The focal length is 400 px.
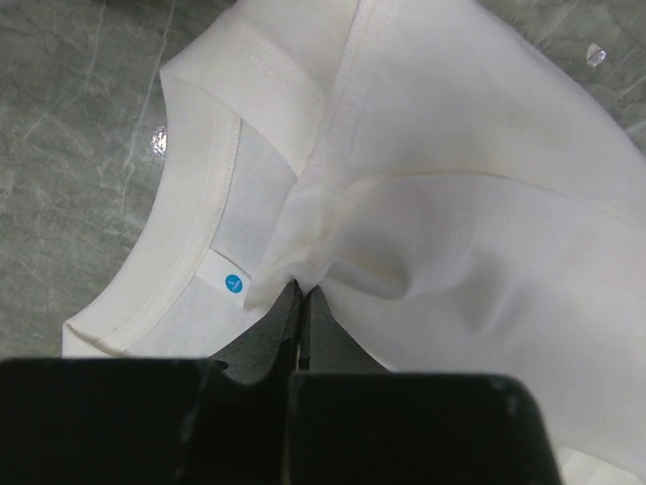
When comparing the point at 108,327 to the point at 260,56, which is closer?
the point at 260,56

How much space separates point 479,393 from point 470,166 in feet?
0.442

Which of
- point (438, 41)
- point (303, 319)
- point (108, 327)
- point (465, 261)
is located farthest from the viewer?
point (108, 327)

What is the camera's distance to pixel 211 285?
0.183m

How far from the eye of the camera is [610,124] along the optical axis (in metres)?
0.144

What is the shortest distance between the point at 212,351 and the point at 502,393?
18.3 centimetres

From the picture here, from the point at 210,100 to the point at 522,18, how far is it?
11.5 cm

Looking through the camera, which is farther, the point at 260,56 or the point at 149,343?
the point at 149,343

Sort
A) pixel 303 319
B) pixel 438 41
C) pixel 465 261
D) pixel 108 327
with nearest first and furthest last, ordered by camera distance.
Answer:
pixel 303 319 → pixel 438 41 → pixel 465 261 → pixel 108 327

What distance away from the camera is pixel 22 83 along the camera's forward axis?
152 millimetres

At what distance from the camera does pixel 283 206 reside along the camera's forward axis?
0.165 meters

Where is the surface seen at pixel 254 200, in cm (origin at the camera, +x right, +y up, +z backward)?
(-2.8, 1.8, -16.6)

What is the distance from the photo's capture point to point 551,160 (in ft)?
0.491

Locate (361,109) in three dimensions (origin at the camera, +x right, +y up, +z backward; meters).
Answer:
(0.014, 0.048, -0.146)

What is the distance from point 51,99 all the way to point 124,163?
1.37 inches

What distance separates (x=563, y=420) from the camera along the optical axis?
0.601ft

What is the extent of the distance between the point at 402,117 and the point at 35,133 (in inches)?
5.72

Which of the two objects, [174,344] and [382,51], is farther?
[174,344]

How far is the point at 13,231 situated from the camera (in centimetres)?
17.7

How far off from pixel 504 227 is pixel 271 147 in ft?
0.315

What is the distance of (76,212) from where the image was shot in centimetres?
17.2

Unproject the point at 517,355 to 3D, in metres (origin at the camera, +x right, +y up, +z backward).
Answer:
(0.085, -0.049, -0.173)

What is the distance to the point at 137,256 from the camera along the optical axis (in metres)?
0.178
